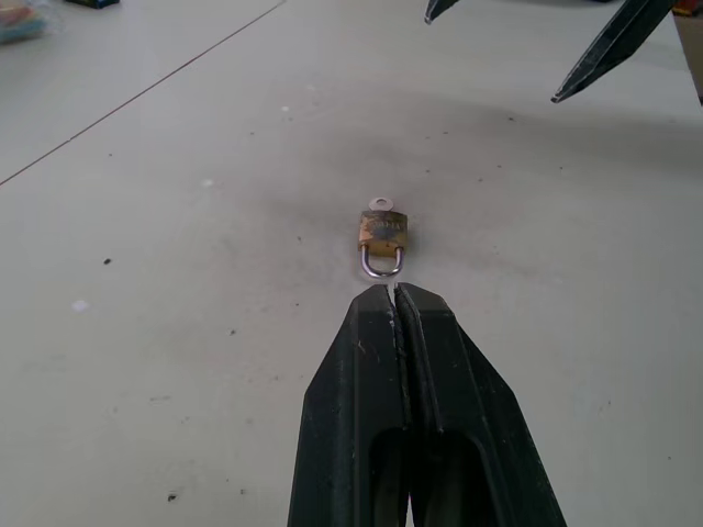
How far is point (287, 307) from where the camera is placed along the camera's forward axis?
18.7cm

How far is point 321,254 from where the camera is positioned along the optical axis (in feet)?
0.69

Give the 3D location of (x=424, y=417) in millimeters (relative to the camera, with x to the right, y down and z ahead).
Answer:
(10, 22, 62)

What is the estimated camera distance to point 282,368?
6.58 inches

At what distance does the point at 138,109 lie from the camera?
0.29 metres

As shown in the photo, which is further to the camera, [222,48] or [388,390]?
[222,48]

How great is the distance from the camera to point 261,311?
18.5cm

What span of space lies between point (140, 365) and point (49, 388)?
0.03 meters

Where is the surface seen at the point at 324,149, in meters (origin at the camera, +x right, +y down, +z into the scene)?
(-0.017, -0.072, 0.268)

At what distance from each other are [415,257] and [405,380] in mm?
146

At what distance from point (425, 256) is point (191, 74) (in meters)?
0.24

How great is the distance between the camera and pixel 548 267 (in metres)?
0.21

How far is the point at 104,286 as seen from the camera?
0.19 m

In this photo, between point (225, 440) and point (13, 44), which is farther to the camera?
point (13, 44)

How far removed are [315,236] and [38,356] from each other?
0.13m

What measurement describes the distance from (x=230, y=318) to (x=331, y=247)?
60 mm

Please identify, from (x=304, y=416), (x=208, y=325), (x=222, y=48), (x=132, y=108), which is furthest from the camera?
(x=222, y=48)

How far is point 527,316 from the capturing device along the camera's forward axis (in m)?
0.19

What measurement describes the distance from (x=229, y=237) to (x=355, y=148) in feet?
0.34

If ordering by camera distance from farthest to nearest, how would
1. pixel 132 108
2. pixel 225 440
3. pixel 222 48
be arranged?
pixel 222 48, pixel 132 108, pixel 225 440

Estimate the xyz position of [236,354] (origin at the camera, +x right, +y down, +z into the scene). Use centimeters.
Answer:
(-4.5, 3.5, 17.0)

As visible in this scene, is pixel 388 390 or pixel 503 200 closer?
pixel 388 390

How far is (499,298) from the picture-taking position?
7.77 inches
